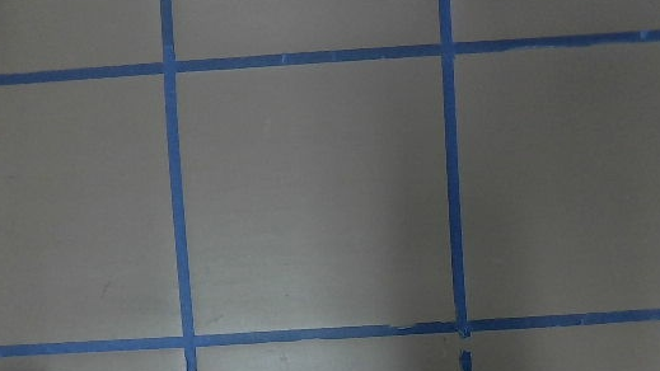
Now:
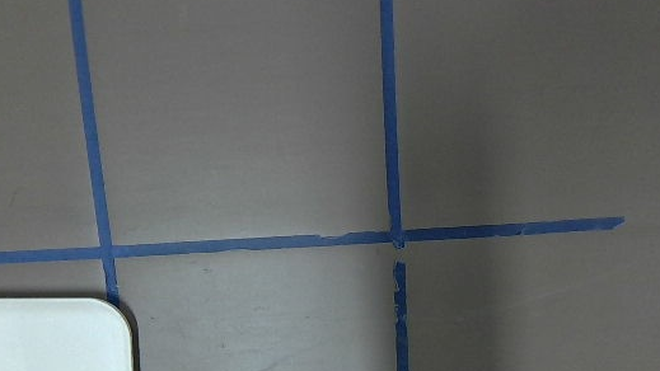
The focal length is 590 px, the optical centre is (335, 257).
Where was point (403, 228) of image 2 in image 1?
[468, 318]
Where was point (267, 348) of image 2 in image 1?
out of view
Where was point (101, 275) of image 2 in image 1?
[182, 363]
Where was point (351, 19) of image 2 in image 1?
[419, 130]
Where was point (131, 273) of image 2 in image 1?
[211, 362]
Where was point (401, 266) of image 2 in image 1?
[467, 355]
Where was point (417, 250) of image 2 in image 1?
[482, 340]
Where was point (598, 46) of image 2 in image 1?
[644, 152]
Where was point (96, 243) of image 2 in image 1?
[179, 333]
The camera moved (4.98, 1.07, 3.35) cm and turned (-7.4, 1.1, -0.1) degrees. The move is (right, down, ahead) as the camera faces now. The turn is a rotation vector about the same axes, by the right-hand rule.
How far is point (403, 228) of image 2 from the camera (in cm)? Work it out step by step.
Match in image 1: (468, 318)
Lens distortion: small
With the camera's turn undone = (468, 318) rotated by (7.4, -1.1, 0.1) degrees = (455, 242)
Shift in x = 455 - 403 = 52 px
Pixels from centre = 455 - 335 = 120 px
Depth = (focal length * move right - pixels from centre * move ahead) / shift = (590 * 4.98 - 120 * 3.35) / 52 = (2938.2 - 402) / 52 = 2536.2 / 52 = 48.8 cm
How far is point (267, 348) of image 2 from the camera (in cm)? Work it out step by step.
Match in image 1: out of view, so can't triangulate
Depth by eye ~ 50.1 cm
